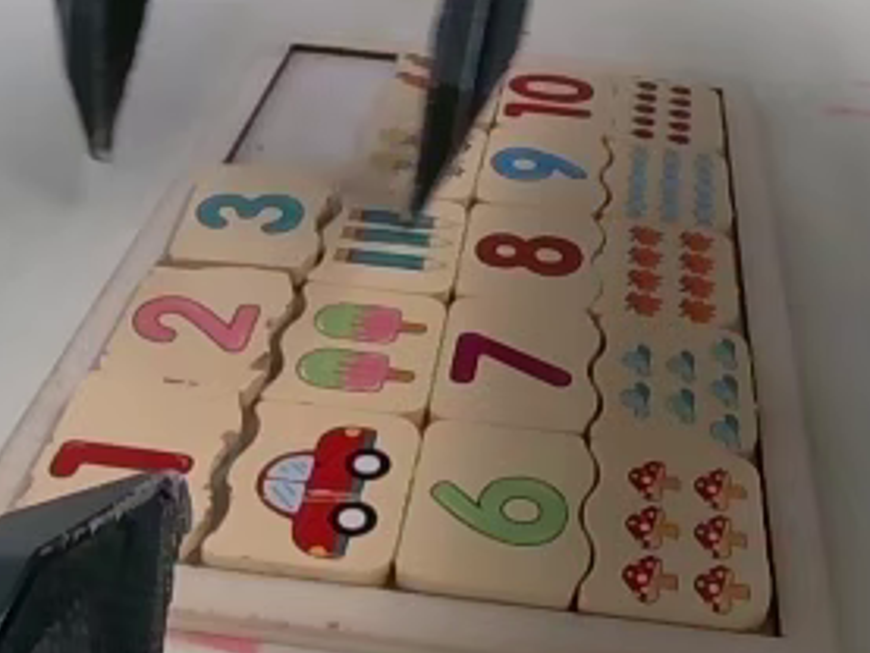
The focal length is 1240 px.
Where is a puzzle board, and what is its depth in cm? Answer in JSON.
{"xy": [485, 428], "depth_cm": 20.9}
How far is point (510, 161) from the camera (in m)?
0.28
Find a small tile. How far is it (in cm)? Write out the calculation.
Location: (494, 513)
Edges: (410, 502), (578, 523)
Span in pixels = √((578 - 410)² + (523 - 502)²) = 169 px
Real span ≈ 2.6 cm
Distance from the camera = focal length · real span / span in pixels = 1240 · 2.6 / 169 = 19.1 cm
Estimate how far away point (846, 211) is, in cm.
28.6
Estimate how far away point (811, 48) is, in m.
0.36
